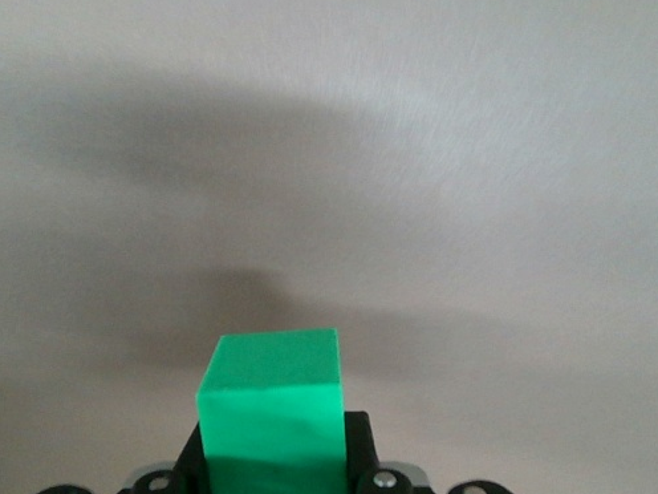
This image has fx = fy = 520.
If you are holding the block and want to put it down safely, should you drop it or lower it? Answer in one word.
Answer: Lower
Less than 9.7 cm from the camera: is that where the cube near (x=273, y=425) is?
Answer: Nope.
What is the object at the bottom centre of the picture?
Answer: A green block
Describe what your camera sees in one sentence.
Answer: A bright green block sits at the bottom of the view by the black parts of the gripper, with a plain greyish-beige surface and soft shadows behind it.
how far away is the surface at (x=61, y=167) from the camera in this shot
Answer: 20.2 cm from the camera.
